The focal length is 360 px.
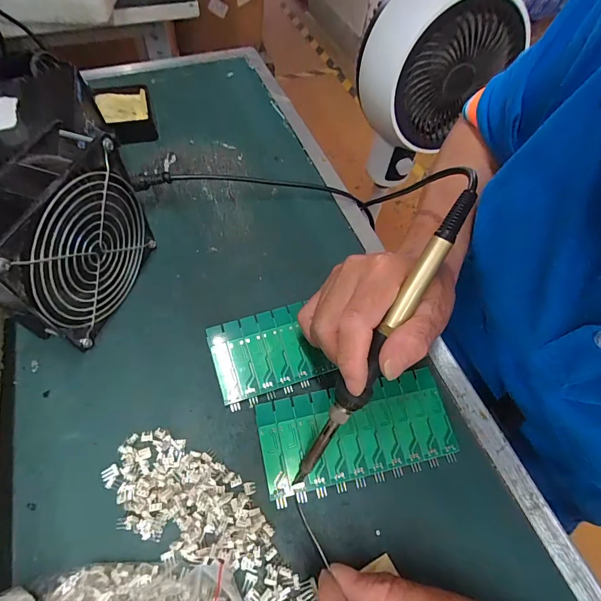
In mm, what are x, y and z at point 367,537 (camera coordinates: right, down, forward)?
(44, 155, 238)

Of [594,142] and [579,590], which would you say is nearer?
[594,142]

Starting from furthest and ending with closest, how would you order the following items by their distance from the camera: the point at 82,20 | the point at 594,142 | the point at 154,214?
the point at 82,20 > the point at 154,214 > the point at 594,142

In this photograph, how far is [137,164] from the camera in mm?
393

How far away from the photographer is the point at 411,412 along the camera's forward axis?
10.78 inches

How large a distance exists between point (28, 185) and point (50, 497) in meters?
0.199

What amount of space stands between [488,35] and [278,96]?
0.329 m

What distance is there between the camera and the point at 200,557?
0.220 m

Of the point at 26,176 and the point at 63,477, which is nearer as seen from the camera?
the point at 26,176

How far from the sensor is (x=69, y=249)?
23.8 cm

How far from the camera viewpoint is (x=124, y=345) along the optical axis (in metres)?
0.292

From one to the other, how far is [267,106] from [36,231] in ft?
1.166

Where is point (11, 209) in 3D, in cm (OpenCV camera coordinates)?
(-16.6, -5.2, 20.8)

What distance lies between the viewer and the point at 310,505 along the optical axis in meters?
0.244

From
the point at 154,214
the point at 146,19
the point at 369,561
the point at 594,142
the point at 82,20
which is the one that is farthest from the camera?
the point at 146,19

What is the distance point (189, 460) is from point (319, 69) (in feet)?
7.232

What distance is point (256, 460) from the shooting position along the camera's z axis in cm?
25.8

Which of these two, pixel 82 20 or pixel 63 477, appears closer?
pixel 63 477

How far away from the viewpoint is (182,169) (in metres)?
0.397

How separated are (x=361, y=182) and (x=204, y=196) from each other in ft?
3.964

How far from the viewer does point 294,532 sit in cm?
23.7

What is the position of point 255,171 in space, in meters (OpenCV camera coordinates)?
(-0.049, -0.142, 0.401)

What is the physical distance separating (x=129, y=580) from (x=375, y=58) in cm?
72.0
